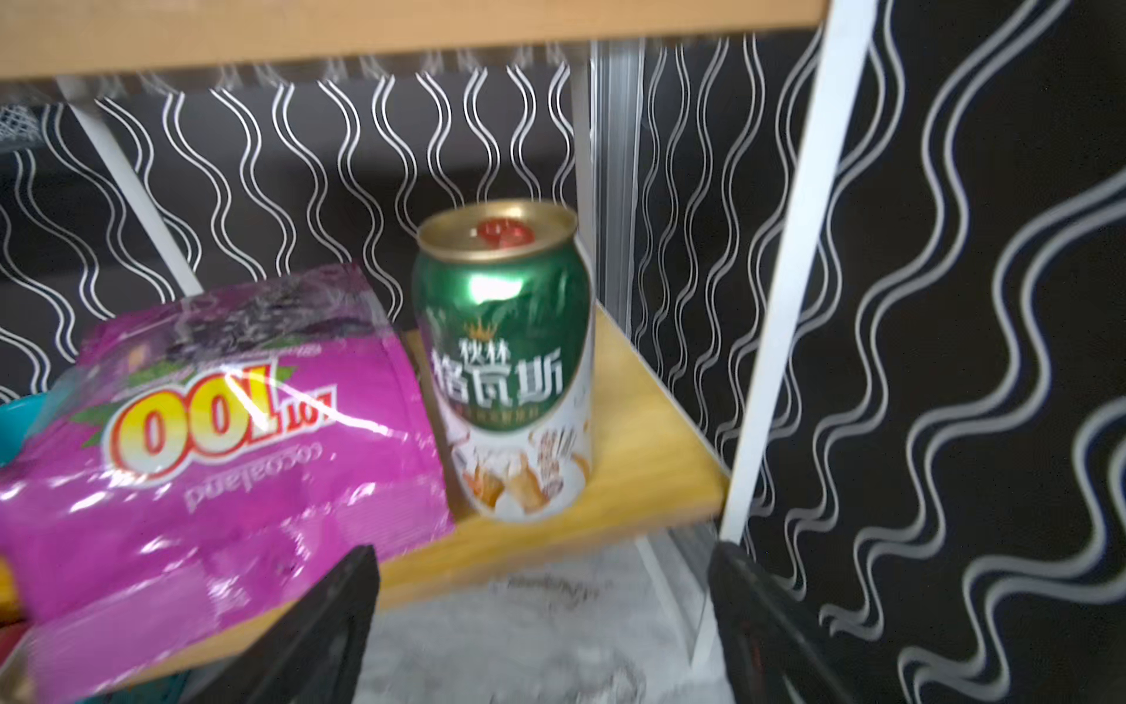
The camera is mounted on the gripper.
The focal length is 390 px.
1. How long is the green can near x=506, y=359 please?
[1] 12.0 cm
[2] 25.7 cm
[1] 12.0 cm
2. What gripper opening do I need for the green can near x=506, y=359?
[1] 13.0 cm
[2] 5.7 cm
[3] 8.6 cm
[2] 5.7 cm
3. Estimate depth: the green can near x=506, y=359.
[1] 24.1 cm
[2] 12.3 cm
[2] 12.3 cm
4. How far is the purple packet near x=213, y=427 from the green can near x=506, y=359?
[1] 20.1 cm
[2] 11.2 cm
[2] 11.2 cm
